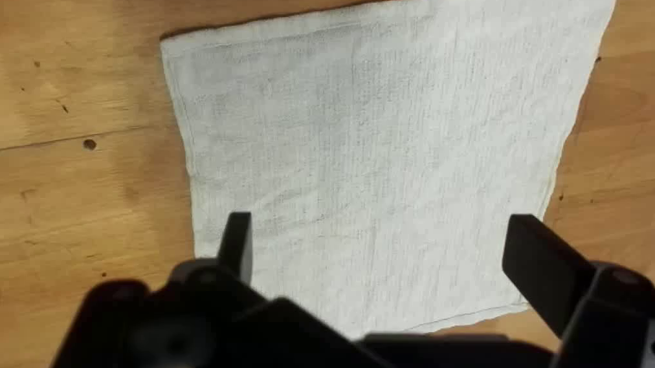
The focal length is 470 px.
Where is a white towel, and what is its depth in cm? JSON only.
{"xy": [376, 115], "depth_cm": 41.1}
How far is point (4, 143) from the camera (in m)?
0.356
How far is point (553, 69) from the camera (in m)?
0.427
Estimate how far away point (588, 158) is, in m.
0.491
